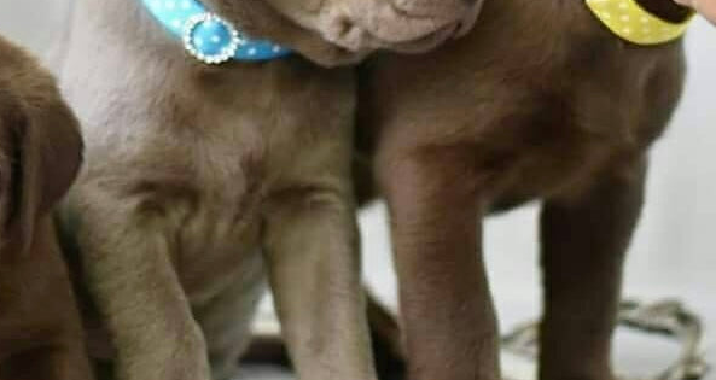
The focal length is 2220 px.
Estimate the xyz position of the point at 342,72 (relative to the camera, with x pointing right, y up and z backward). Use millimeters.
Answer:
(-18, 134, -2549)

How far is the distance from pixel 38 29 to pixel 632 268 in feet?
4.92

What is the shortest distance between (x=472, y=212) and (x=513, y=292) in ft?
7.14

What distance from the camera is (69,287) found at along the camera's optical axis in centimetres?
237

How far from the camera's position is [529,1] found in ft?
8.03

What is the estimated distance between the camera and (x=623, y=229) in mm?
2667

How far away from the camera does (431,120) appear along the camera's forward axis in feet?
8.05

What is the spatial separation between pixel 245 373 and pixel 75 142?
2.66 ft

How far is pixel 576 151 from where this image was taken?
2.50 meters

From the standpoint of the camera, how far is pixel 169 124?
96.5 inches

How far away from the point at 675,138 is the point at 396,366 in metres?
2.37

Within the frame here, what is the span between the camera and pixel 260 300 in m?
2.94

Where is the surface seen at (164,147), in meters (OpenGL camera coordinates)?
(-0.21, 0.05, -2.44)

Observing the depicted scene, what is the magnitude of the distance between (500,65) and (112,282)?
19.0 inches

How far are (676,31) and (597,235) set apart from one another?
309mm

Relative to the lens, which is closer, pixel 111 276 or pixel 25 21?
pixel 111 276

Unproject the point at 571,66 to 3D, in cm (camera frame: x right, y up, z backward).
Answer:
(24, 14, -244)

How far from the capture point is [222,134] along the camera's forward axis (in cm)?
247

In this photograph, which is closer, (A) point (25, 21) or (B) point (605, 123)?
(B) point (605, 123)

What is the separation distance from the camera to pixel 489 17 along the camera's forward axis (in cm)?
246
